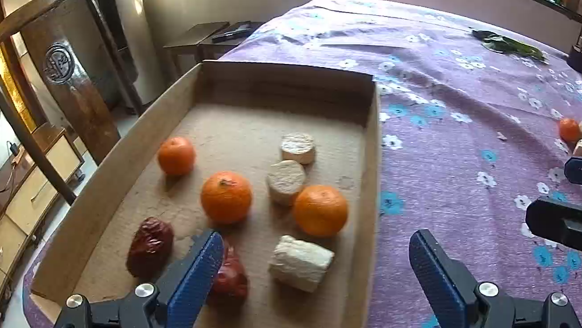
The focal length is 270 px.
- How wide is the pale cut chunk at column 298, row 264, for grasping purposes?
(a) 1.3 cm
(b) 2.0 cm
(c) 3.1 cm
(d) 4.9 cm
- c
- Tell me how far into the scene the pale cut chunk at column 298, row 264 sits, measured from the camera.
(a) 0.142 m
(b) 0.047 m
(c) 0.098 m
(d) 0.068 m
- a
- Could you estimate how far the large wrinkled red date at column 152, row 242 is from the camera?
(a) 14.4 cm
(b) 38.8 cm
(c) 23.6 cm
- a
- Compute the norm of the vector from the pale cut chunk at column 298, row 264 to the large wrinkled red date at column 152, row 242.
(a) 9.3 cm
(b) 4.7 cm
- a
